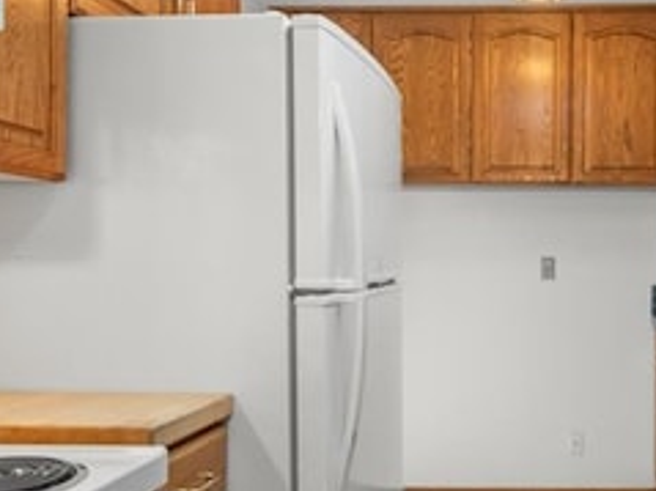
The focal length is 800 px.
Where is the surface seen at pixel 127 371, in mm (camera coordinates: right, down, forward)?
(-380, 258, 1795)

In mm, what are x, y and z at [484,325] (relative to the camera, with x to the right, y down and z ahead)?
(798, 402, 3981)

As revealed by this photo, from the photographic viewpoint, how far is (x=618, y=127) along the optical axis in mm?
3530

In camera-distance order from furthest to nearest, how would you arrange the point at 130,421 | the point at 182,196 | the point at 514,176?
1. the point at 514,176
2. the point at 182,196
3. the point at 130,421

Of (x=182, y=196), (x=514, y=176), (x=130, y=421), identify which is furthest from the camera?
(x=514, y=176)

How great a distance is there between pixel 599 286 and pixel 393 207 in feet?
6.43

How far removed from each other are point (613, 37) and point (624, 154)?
55 cm

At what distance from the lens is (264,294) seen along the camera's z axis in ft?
5.59

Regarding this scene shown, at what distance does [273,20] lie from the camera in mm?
1730

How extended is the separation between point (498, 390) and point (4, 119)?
288cm

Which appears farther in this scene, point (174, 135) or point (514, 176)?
point (514, 176)

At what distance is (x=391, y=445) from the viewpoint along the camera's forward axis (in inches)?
87.4

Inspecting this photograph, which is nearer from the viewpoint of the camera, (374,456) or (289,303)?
(289,303)

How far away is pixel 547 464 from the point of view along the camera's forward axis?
12.7 ft

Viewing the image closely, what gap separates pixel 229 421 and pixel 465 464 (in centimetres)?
254

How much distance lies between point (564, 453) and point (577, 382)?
37 cm

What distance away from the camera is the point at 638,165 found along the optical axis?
3.51 m

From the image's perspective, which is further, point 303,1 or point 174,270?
point 303,1

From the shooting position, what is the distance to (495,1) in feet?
11.7

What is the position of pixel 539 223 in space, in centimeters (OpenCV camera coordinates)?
(106, -11, 391)

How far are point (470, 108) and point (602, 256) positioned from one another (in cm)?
99

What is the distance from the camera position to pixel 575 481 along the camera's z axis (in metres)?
3.85

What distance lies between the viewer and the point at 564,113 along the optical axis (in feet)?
11.8
